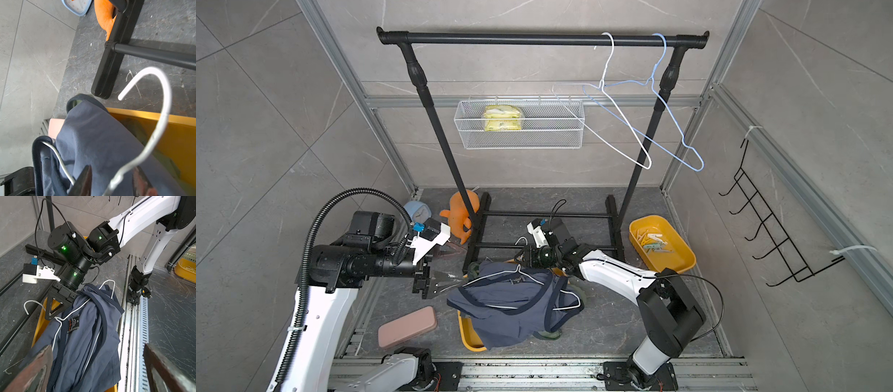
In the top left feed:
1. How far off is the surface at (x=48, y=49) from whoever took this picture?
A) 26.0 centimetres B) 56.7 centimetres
B)
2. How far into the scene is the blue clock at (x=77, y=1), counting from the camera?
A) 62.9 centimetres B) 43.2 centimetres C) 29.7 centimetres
B)
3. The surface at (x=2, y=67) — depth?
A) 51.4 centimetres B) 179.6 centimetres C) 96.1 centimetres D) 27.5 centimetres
A)
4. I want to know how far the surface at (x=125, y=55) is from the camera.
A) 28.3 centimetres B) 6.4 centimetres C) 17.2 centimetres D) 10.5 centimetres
A)
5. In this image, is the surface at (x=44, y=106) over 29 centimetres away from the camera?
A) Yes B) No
A)
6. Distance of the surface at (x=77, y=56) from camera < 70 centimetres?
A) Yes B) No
A)
